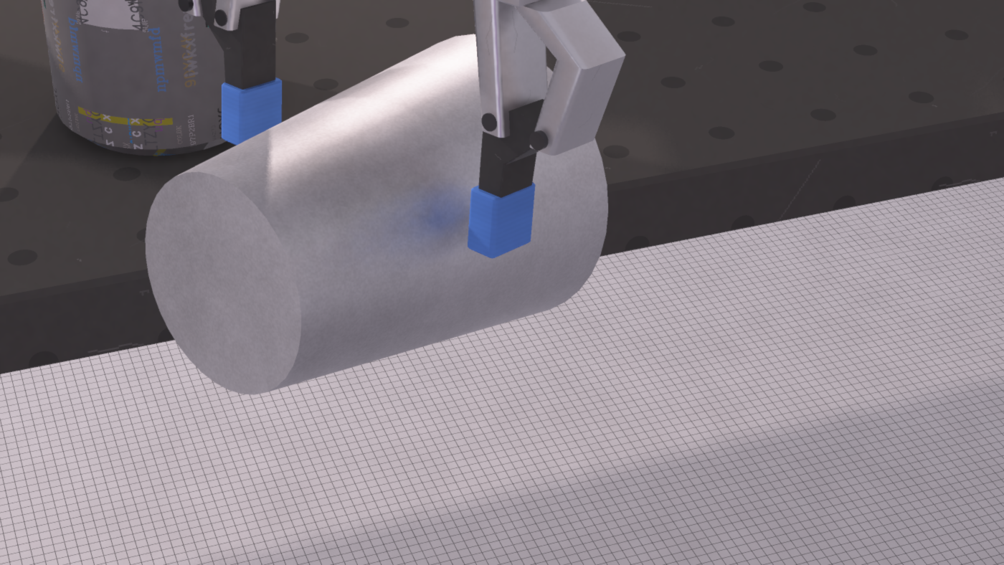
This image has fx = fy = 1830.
(1) How far is the cup seen at (x=361, y=232) from me, looking through this camera? Tell me briefly.
Solution: The depth of the cup seen at (x=361, y=232) is 44.7 centimeters.
(2) How far is pixel (x=617, y=272) from me, looking through this camera? Tell me briefly.
Solution: The depth of pixel (x=617, y=272) is 223.4 centimeters.
(3) How far is pixel (x=165, y=116) from me, looking through this camera? Tell me briefly.
Solution: The depth of pixel (x=165, y=116) is 64.3 centimeters.
(4) How far is pixel (x=599, y=0) from me, looking through this camera? Tell me briefly.
Solution: The depth of pixel (x=599, y=0) is 77.2 centimeters.
